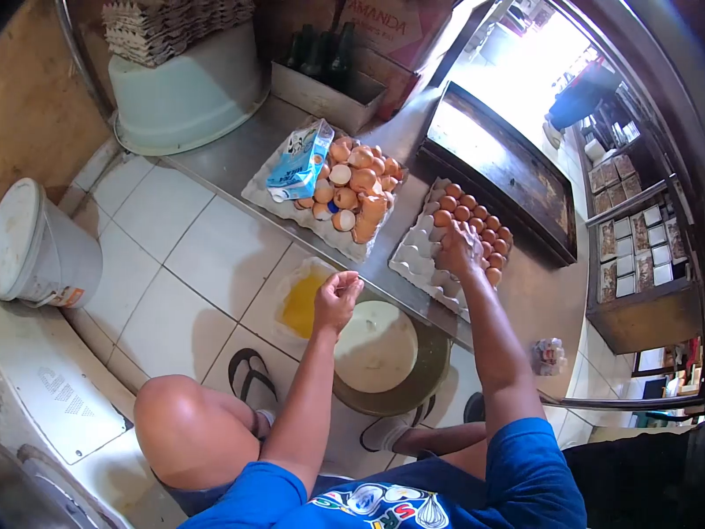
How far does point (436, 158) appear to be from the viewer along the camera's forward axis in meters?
0.70

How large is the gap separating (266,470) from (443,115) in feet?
3.39

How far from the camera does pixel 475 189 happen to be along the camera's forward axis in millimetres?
723

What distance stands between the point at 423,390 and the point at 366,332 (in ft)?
0.77

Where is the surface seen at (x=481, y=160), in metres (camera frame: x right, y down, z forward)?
(0.431, -0.345, 0.783)

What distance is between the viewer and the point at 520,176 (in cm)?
82.6

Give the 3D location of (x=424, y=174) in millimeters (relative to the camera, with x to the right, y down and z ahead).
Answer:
(216, -267, 755)

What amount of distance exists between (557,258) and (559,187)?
16.07 inches

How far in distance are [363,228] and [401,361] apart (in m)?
0.42

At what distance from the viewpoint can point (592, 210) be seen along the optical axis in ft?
4.65

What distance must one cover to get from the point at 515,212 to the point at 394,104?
490 millimetres

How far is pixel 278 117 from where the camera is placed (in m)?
0.73

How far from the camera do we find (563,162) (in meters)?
1.52

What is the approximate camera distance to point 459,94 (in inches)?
34.15

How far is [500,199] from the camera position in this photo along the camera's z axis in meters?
0.73

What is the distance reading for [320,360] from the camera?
412 mm

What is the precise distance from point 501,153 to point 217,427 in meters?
1.10

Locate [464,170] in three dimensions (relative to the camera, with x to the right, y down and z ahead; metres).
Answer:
(0.327, -0.272, 0.706)
